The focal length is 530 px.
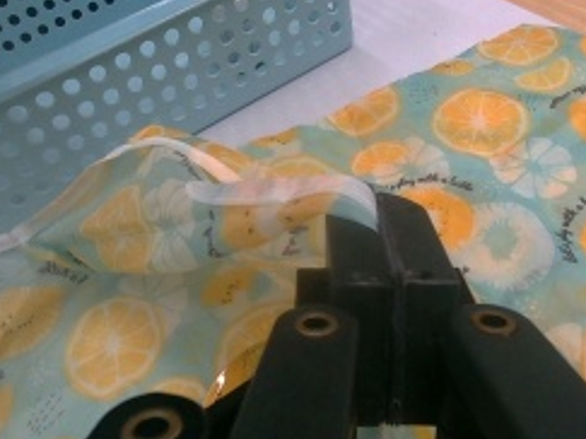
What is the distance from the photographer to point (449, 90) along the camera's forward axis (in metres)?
0.31

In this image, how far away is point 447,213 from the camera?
0.835 feet

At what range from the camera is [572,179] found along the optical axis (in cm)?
25.2

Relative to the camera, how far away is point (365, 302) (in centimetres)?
8.1

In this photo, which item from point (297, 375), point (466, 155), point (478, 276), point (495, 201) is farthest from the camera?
point (466, 155)

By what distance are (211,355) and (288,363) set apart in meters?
0.18

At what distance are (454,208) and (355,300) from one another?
0.19 m

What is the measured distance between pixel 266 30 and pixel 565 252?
0.686ft

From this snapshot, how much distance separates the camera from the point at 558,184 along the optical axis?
253mm

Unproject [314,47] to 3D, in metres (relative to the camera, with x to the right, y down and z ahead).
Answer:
(0.015, -0.114, 0.344)

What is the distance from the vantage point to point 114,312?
10.48 inches

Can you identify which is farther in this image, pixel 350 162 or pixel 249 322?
pixel 350 162

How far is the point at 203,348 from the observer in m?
0.24

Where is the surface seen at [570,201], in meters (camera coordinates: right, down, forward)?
(0.134, -0.009, 0.245)

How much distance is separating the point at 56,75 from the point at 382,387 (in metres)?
0.25

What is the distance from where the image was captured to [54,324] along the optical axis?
26.7 cm

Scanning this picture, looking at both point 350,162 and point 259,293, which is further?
point 350,162

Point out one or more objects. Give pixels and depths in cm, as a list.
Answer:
- basket [114, 54]: 27.7 cm
